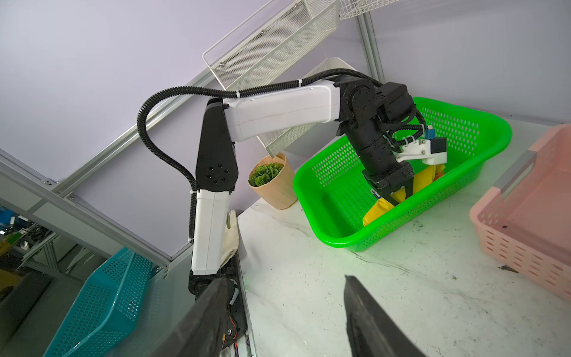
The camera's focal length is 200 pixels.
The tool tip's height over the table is 324 millimetres.
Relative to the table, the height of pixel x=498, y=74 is 79 millimetres.
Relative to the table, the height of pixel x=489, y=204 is 81 millimetres.
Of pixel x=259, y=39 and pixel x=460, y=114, pixel x=259, y=39 is higher.
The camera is 408 millimetres above the table.
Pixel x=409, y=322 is 0 millimetres above the table.
